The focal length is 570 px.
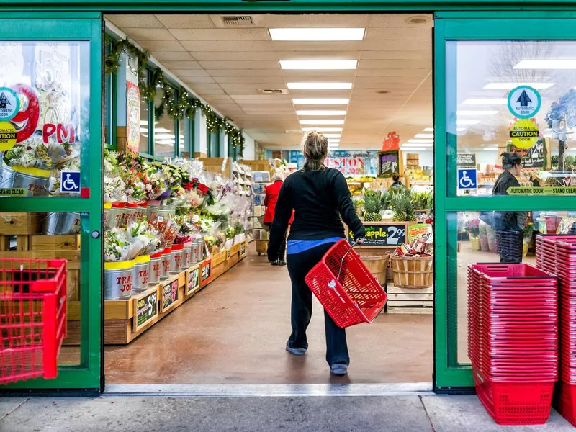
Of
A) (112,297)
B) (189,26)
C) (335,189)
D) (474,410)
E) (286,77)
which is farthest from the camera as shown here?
(286,77)

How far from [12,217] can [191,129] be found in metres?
7.57

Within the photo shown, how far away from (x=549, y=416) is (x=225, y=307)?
3.68m

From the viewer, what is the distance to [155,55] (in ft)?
27.1

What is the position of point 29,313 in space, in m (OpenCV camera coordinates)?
(-1.05, 0.40, 2.32)

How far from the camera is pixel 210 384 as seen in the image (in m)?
3.49

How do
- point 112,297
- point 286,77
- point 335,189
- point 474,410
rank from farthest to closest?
point 286,77
point 112,297
point 335,189
point 474,410

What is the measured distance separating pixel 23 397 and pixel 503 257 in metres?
3.02

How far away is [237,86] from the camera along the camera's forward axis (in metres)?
10.4

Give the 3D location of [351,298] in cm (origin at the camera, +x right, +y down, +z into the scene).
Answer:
(43, 56, 384)

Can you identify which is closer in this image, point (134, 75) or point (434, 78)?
point (434, 78)

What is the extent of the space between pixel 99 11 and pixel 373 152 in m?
23.1

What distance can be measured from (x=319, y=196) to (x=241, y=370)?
129 cm

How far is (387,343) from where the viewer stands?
180 inches

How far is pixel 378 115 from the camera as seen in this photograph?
1420 centimetres

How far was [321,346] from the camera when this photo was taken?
4527mm

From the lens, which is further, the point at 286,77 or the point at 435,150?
the point at 286,77

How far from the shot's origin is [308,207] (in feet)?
12.4

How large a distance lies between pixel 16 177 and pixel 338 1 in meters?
2.26

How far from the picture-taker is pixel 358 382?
358cm

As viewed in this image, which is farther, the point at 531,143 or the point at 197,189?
the point at 197,189

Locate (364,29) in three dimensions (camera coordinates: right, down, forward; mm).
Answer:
(941, -2283, 6961)

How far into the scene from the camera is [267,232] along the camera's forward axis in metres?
11.1
